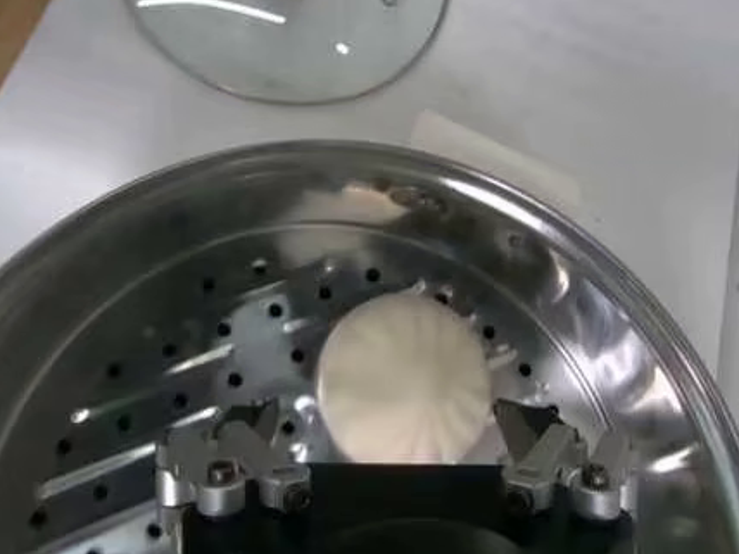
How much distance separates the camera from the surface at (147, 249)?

Around 9.2 inches

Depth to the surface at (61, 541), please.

Around 8.9 inches

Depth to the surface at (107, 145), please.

Around 16.6 inches

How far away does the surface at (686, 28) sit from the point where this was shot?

Around 21.3 inches

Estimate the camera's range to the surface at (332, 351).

Around 9.3 inches

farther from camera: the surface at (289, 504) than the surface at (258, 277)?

No

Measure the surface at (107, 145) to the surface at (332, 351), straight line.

Around 11.4 inches

